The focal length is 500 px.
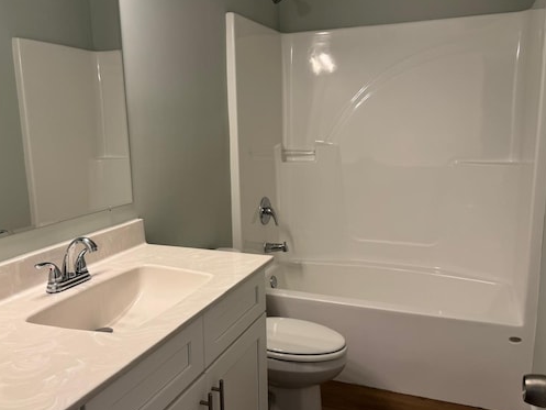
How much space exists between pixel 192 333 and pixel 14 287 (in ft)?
1.80

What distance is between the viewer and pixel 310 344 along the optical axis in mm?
2063

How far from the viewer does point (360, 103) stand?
3.13 meters

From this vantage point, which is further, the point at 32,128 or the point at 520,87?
the point at 520,87

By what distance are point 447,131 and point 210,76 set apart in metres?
1.46

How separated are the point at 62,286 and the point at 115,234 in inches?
15.0

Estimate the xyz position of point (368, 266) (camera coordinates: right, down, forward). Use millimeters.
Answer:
(605, 390, 3196)

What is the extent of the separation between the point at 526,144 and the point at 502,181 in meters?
0.29

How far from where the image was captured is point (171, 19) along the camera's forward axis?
2.11m

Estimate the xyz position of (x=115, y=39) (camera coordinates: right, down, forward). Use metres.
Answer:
(-0.57, -0.60, 1.79)

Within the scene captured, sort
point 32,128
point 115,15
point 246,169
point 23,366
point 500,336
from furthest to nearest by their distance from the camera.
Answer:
1. point 246,169
2. point 500,336
3. point 115,15
4. point 32,128
5. point 23,366

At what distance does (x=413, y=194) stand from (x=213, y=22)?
1566 mm

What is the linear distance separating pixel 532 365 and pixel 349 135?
1626mm

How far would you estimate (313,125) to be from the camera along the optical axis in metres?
3.25

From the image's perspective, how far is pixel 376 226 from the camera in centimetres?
320

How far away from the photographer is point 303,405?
83.5 inches

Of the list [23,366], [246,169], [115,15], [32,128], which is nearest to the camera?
[23,366]

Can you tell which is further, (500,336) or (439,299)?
(439,299)

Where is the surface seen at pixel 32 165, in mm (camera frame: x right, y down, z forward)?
(-720, -118, 1467)

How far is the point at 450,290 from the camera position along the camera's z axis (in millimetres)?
3001

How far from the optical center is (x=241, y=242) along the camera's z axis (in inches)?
106

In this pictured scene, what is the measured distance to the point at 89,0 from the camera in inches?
65.8

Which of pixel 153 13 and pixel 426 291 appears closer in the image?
pixel 153 13
